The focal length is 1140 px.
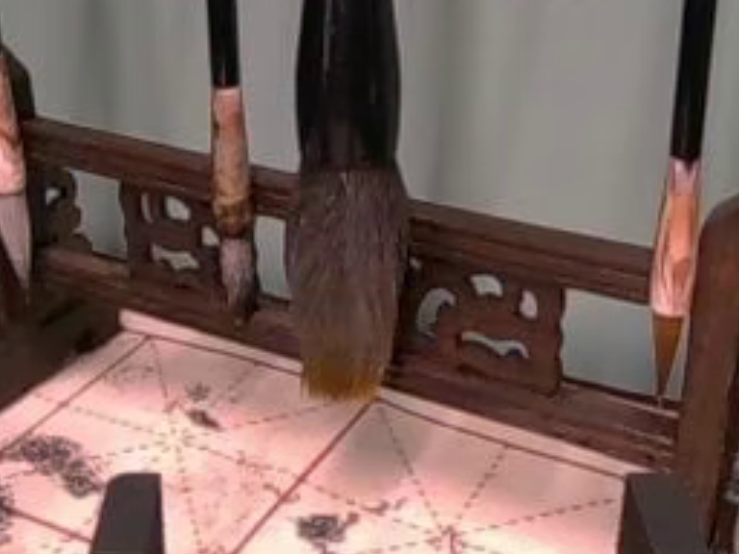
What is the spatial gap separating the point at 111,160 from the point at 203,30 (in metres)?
0.112

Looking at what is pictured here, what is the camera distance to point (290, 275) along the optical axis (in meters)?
0.292

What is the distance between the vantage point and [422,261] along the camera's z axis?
0.301 m

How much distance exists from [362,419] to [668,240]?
16.6 cm

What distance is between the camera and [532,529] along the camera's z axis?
1.138 feet

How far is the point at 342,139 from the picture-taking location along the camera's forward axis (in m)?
0.269

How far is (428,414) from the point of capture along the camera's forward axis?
39.6 cm

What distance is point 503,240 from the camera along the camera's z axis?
288 millimetres

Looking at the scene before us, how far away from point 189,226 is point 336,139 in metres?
0.087

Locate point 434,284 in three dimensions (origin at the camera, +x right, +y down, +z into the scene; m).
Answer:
(0.017, 0.001, 0.303)

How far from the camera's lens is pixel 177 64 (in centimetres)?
45.0

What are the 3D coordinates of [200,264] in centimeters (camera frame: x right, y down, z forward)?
(-5.1, -0.5, 34.6)

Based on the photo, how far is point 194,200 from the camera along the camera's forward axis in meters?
0.333

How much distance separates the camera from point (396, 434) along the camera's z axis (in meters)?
0.387

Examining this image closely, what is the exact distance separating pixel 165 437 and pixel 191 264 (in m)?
0.069

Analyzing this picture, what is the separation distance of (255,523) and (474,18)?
17.9 cm

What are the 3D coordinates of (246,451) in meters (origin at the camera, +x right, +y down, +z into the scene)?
(-0.041, 0.056, 0.381)
